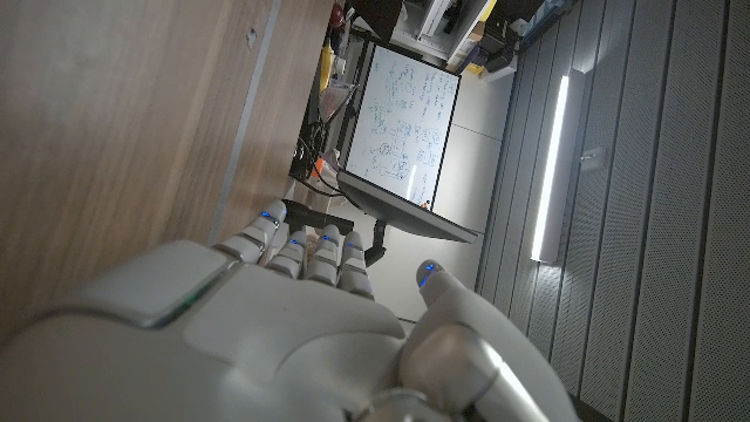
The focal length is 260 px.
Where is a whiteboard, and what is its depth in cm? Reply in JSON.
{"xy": [396, 148], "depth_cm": 214.6}
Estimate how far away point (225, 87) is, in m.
0.21
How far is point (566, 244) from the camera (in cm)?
163.8
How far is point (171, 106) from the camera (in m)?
0.16
